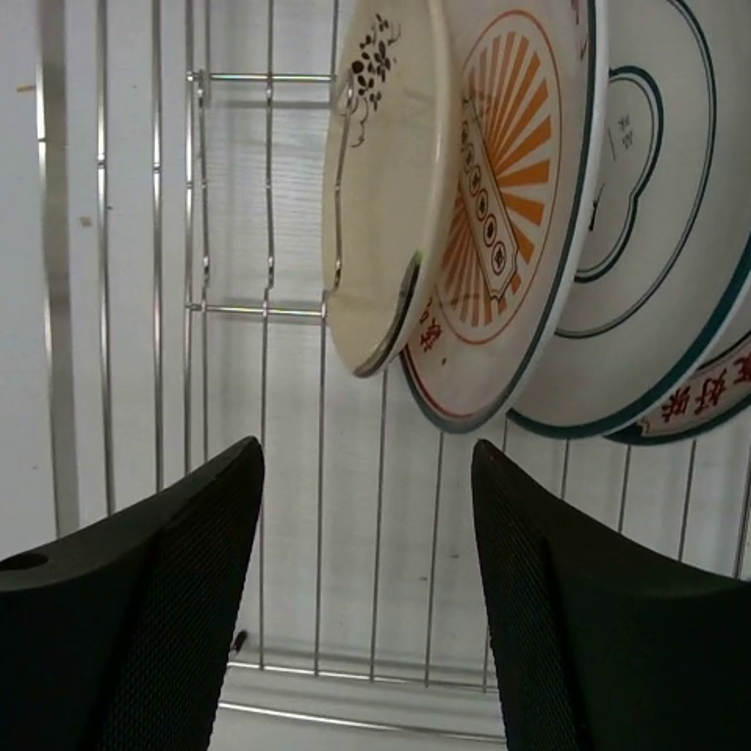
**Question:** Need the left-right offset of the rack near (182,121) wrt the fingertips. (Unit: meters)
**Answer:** Left 0.104 meters

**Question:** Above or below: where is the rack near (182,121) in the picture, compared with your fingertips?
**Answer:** Above

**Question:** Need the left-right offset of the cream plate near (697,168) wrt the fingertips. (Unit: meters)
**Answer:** Right 0.089 meters

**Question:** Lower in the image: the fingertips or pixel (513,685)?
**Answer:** Pixel (513,685)

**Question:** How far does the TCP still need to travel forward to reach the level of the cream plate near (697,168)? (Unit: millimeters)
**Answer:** 71 millimeters

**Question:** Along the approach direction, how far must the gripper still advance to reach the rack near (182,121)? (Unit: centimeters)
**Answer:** 22.2 centimeters

